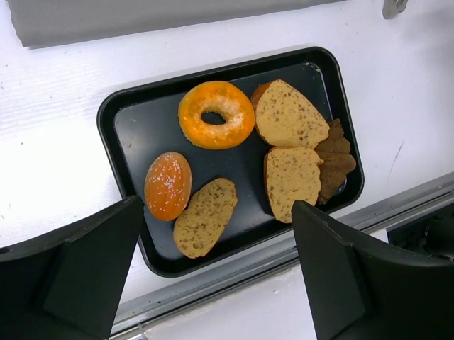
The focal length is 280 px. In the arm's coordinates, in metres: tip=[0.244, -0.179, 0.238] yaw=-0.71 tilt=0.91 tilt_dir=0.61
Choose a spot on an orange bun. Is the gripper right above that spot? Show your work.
Orange bun: pixel (169, 176)
Going straight down, the gripper lands at: (174, 184)
Error right in the image ≈ -0.006 m
Error up in the image ≈ 0.010 m
Image right, in the arm's axes = (cos(yaw), sin(yaw)) = (cos(-0.71), sin(-0.71)) = (0.758, -0.652)
Image up, in the arm's axes = (-sin(yaw), cos(yaw)) = (0.652, 0.758)
Move = error right × image right + error up × image up = -0.006 × (0.758, -0.652) + 0.010 × (0.652, 0.758) = (0.002, 0.011) m
Goal = tip + move = (0.244, -0.179) + (0.002, 0.011) = (0.246, -0.168) m
Length of the move = √(0.002² + 0.011²) = 0.011 m
Lined up (within 0.02 m)? 0.011 < 0.02, so yes
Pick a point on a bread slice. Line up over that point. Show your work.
Bread slice: pixel (201, 224)
Going straight down, the gripper lands at: (174, 184)
Error right in the image ≈ 0.037 m
Error up in the image ≈ -0.052 m
Image right, in the arm's axes = (cos(yaw), sin(yaw)) = (cos(-0.71), sin(-0.71)) = (0.758, -0.652)
Image up, in the arm's axes = (-sin(yaw), cos(yaw)) = (0.652, 0.758)
Move = error right × image right + error up × image up = 0.037 × (0.758, -0.652) + (-0.052) × (0.652, 0.758) = (-0.006, -0.064) m
Goal = tip + move = (0.244, -0.179) + (-0.006, -0.064) = (0.238, -0.243) m
Length of the move = √((-0.006)² + (-0.064)²) = 0.064 m
Lined up to begin with (within 0.02 m)? 0.064 ≥ 0.02, so no
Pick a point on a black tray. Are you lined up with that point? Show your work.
Black tray: pixel (137, 120)
Going straight down, the gripper lands at: (174, 184)
Error right in the image ≈ -0.041 m
Error up in the image ≈ 0.080 m
Image right, in the arm's axes = (cos(yaw), sin(yaw)) = (cos(-0.71), sin(-0.71)) = (0.758, -0.652)
Image up, in the arm's axes = (-sin(yaw), cos(yaw)) = (0.652, 0.758)
Move = error right × image right + error up × image up = -0.041 × (0.758, -0.652) + 0.080 × (0.652, 0.758) = (0.021, 0.087) m
Goal = tip + move = (0.244, -0.179) + (0.021, 0.087) = (0.265, -0.092) m
Length of the move = √(0.021² + 0.087²) = 0.089 m
Lined up (within 0.02 m)? 0.089 ≥ 0.02, so no
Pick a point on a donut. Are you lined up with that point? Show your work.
Donut: pixel (220, 97)
Going straight down, the gripper lands at: (174, 184)
Error right in the image ≈ 0.055 m
Error up in the image ≈ 0.106 m
Image right, in the arm's axes = (cos(yaw), sin(yaw)) = (cos(-0.71), sin(-0.71)) = (0.758, -0.652)
Image up, in the arm's axes = (-sin(yaw), cos(yaw)) = (0.652, 0.758)
Move = error right × image right + error up × image up = 0.055 × (0.758, -0.652) + 0.106 × (0.652, 0.758) = (0.111, 0.044) m
Goal = tip + move = (0.244, -0.179) + (0.111, 0.044) = (0.355, -0.135) m
Length of the move = √(0.111² + 0.044²) = 0.119 m
Lined up (within 0.02 m)? 0.119 ≥ 0.02, so no
